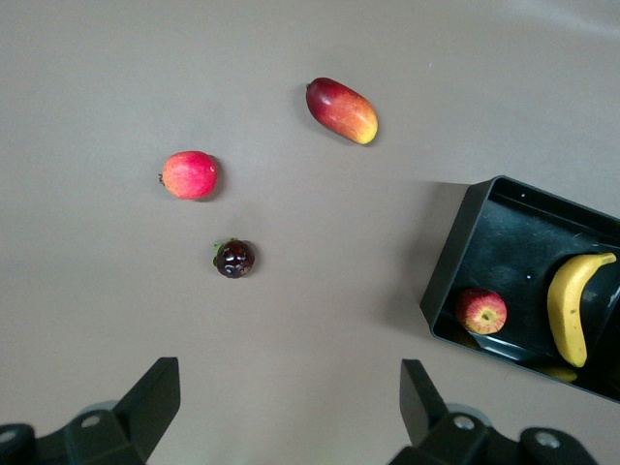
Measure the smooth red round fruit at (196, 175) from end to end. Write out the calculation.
Actual size ≈ 8.2 cm
Edges: (160, 175), (217, 175)
Size in pixels = 217 − 160 = 57 px
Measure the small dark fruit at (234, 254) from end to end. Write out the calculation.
Actual size ≈ 5.8 cm
Edges: (231, 277), (237, 239)
Size in pixels = √((237 − 231)² + (277 − 239)²) = 38 px
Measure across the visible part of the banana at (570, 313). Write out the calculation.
Actual size ≈ 16.4 cm
Edges: (559, 351), (588, 254)
Size in pixels = √((588 − 559)² + (351 − 254)²) = 101 px
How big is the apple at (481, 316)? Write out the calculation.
Actual size ≈ 6.8 cm
Edges: (481, 288), (481, 333)
Size in pixels = 333 − 288 = 45 px
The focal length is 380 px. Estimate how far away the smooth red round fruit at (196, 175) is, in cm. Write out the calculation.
Depth = focal length × actual size / size in pixels = 380 × 8.2 / 57 = 54.7 cm
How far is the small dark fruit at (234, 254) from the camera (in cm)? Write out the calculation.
Depth = focal length × actual size / size in pixels = 380 × 5.8 / 38 = 58.0 cm
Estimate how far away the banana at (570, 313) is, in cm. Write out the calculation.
Depth = focal length × actual size / size in pixels = 380 × 16.4 / 101 = 61.7 cm
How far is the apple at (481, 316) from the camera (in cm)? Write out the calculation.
Depth = focal length × actual size / size in pixels = 380 × 6.8 / 45 = 57.4 cm
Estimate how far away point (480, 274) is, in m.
0.617
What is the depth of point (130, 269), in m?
0.631
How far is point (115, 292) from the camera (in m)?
0.637
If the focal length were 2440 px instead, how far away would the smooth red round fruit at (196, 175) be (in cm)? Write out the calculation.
Depth = focal length × actual size / size in pixels = 2440 × 8.2 / 57 = 351.0 cm
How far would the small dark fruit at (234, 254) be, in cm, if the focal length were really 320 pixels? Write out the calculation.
Depth = focal length × actual size / size in pixels = 320 × 5.8 / 38 = 48.8 cm
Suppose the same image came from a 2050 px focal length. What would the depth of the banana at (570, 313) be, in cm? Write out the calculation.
Depth = focal length × actual size / size in pixels = 2050 × 16.4 / 101 = 332.9 cm
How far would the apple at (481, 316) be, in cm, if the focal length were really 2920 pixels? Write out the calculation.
Depth = focal length × actual size / size in pixels = 2920 × 6.8 / 45 = 441.2 cm
